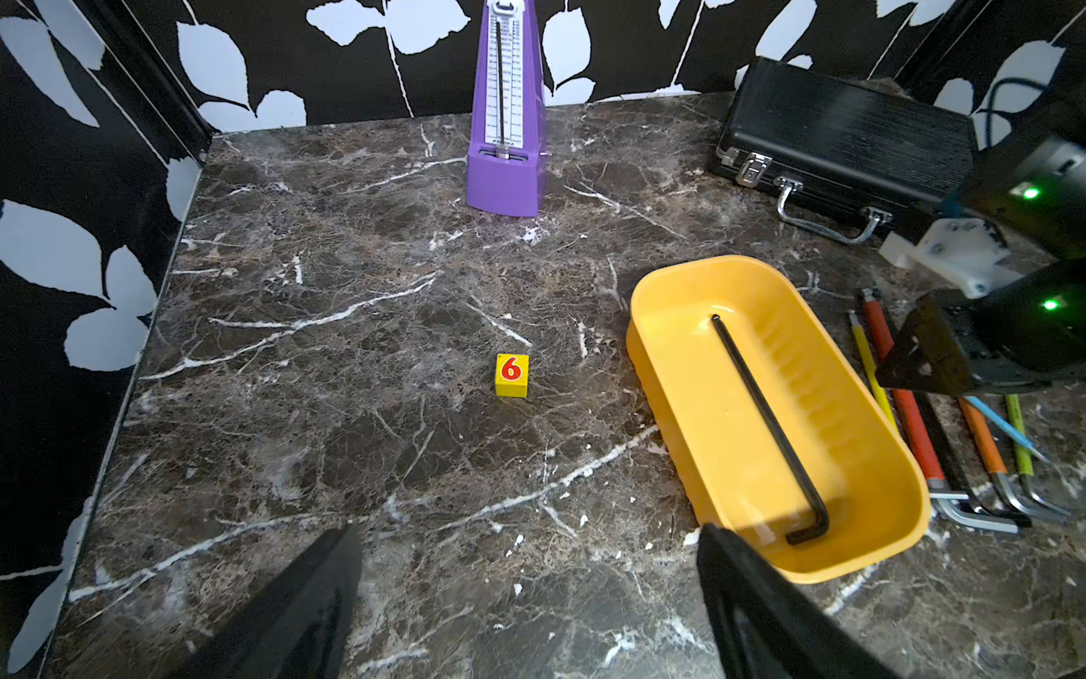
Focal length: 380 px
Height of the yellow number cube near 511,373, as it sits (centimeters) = 3
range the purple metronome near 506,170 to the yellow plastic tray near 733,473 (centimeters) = 37
